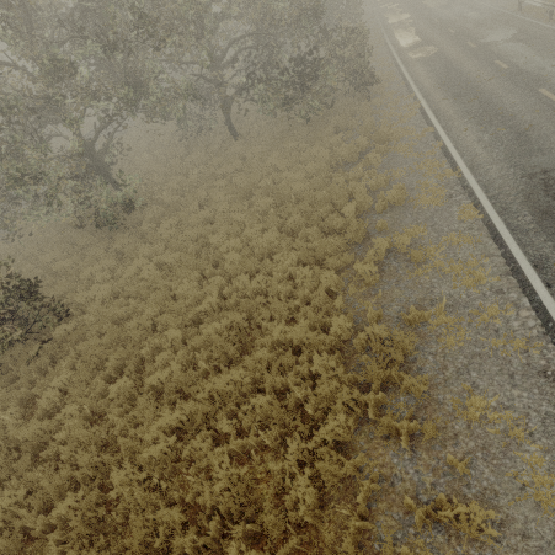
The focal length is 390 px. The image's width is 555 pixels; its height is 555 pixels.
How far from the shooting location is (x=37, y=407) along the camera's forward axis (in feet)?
31.4

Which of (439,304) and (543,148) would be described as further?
(543,148)

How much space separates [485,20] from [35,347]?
1172 inches

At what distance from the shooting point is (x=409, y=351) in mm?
6802

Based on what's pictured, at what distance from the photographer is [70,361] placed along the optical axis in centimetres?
1012

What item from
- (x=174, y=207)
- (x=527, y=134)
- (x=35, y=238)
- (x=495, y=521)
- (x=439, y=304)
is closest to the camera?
(x=495, y=521)

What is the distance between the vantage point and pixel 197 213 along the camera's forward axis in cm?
1542

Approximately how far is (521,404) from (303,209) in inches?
323

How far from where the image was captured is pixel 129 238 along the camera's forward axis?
1477cm

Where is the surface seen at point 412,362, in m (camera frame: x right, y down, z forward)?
(2.44, 1.53, 6.84)

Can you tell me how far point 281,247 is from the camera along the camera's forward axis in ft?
36.6

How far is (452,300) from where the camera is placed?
7.68m

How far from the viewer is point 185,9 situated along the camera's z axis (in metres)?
12.6

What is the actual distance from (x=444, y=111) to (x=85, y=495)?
16366mm

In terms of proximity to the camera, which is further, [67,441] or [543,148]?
[543,148]

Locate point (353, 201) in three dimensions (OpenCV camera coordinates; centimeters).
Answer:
(221, -216, 1127)

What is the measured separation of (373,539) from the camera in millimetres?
4925

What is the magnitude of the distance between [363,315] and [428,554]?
4511 millimetres

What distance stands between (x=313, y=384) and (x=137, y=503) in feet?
11.5

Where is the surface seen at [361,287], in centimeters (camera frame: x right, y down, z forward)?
(193, 24, 887)

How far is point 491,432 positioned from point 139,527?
18.0 feet

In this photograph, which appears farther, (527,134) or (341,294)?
(527,134)

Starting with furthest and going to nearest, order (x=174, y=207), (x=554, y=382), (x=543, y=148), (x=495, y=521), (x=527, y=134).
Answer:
(x=174, y=207) → (x=527, y=134) → (x=543, y=148) → (x=554, y=382) → (x=495, y=521)
